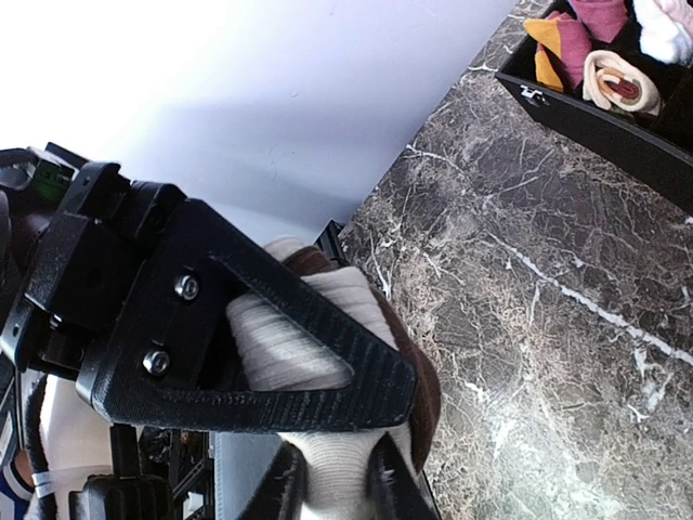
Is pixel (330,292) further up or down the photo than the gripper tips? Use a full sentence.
In the photo, pixel (330,292) appears further up.
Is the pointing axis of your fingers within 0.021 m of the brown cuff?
no
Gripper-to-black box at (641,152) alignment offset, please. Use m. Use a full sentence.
In the plane perpendicular to the gripper's axis, the tool must move to align with the black box by 0.203 m right and 0.074 m up.
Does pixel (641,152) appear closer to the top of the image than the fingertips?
Yes.
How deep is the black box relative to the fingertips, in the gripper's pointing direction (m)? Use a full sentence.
The gripper's remaining advance to be level with the black box is 0.134 m.
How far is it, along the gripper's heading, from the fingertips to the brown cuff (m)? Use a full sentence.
The along-axis distance from the fingertips to the brown cuff works out to 0.036 m.
